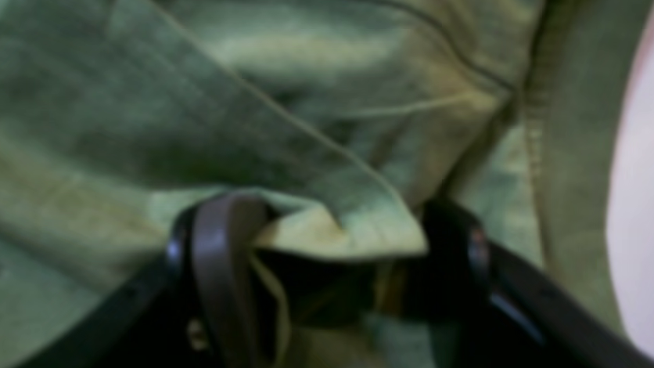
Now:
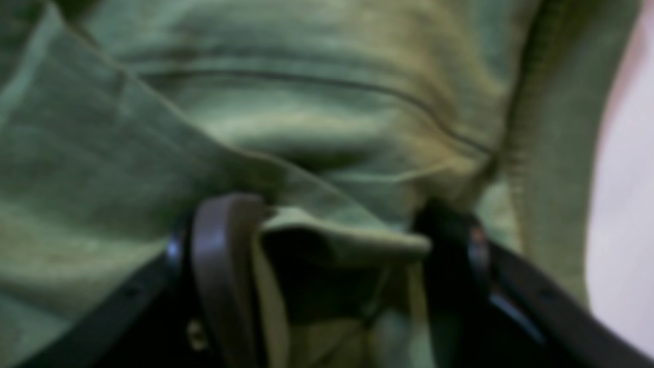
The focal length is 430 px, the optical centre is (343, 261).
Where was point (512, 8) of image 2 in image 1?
out of view
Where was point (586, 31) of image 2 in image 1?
out of view
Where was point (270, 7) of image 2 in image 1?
out of view
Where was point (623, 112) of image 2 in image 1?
out of view
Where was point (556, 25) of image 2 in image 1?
out of view
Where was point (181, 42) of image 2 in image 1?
out of view
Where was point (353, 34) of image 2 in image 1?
out of view
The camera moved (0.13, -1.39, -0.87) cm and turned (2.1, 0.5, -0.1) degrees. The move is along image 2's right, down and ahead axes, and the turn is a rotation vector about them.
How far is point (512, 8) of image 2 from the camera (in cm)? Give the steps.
Match in image 1: out of view, so can't triangulate
Depth: about 11.1 cm
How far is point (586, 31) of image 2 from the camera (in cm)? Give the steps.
Match in image 1: out of view, so can't triangulate
Depth: about 11.8 cm
